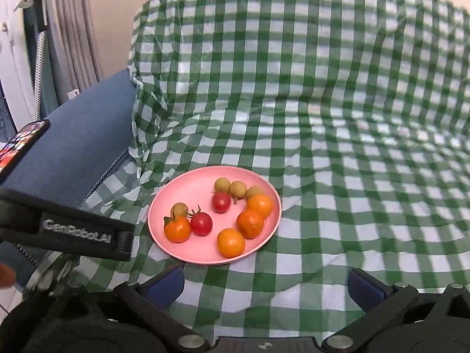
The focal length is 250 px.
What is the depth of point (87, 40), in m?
0.662
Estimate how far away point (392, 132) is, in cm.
57.7
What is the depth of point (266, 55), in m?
0.560
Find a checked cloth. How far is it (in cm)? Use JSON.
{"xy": [387, 112], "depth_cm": 62.6}
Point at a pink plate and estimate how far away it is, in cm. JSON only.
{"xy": [191, 188], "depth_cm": 41.6}
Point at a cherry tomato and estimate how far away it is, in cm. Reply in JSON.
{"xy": [201, 220], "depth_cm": 34.2}
